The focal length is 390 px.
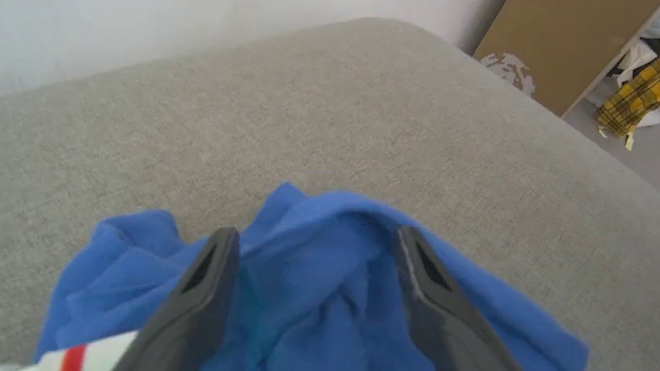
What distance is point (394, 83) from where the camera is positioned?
1.161 ft

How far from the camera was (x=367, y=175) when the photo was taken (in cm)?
25.6

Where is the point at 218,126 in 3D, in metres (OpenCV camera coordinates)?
(-0.073, -0.039, 0.260)

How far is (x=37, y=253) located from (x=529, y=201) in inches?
11.79

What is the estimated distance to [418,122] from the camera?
31.9 cm

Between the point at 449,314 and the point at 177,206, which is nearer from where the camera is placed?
the point at 449,314

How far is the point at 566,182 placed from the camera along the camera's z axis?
0.33 m

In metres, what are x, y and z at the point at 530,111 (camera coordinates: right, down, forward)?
(0.208, -0.076, 0.405)

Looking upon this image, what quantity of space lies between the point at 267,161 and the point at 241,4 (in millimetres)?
280

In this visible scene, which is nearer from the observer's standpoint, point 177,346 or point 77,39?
point 177,346

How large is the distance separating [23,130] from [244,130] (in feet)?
0.41

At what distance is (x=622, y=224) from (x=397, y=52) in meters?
0.26

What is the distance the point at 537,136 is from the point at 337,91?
19.5 centimetres

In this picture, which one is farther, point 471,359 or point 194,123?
point 194,123

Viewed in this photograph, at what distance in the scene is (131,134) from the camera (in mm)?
239

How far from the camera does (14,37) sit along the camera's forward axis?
31.7 centimetres

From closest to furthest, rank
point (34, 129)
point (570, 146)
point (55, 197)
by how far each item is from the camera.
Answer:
1. point (55, 197)
2. point (34, 129)
3. point (570, 146)

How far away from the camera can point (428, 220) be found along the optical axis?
9.51 inches

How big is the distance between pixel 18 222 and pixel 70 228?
0.02 m

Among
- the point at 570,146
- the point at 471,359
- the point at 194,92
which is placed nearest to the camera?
the point at 471,359

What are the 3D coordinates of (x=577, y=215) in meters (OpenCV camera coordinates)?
(0.189, 0.023, 0.298)

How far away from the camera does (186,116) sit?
0.26m

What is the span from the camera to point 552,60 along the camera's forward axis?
795mm
